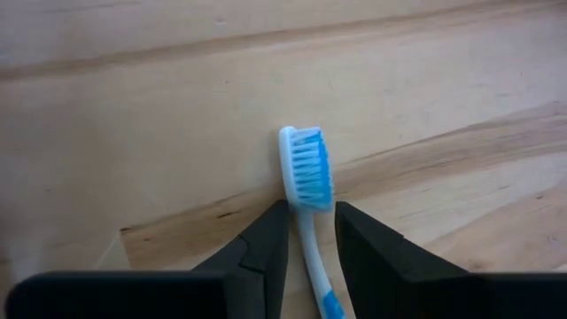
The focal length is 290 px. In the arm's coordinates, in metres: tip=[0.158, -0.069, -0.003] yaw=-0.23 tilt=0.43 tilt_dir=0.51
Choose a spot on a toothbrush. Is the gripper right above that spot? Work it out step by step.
Toothbrush: pixel (304, 155)
Where the gripper would land: (312, 212)
Error right in the picture ~ -0.006 m
Error up in the picture ~ 0.021 m
Picture right, in the arm's axes = (cos(yaw), sin(yaw)) = (cos(-0.23), sin(-0.23)) = (0.974, -0.228)
Picture up, in the arm's axes = (-sin(yaw), cos(yaw)) = (0.228, 0.974)
Move = error right * picture right + error up * picture up = -0.006 * (0.974, -0.228) + 0.021 * (0.228, 0.974) = (-0.001, 0.022) m
Target = tip + move = (0.158, -0.069) + (-0.001, 0.022) = (0.157, -0.047) m
Length of the move = sqrt((-0.001)**2 + 0.022**2) = 0.022 m
Lined up (within 0.02 m)? 0.022 >= 0.02, so no
